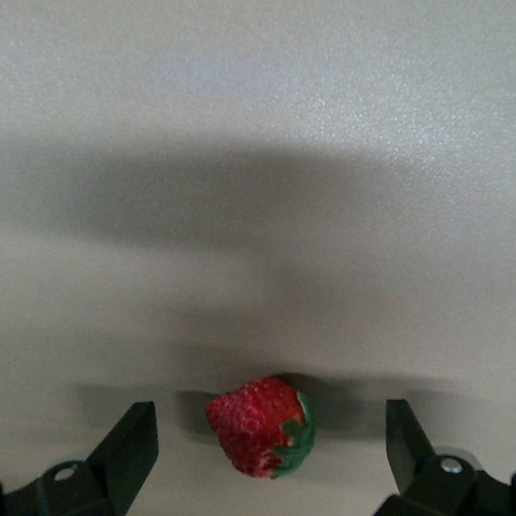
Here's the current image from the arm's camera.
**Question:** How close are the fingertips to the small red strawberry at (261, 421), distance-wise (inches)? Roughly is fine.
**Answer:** Approximately 1 inch

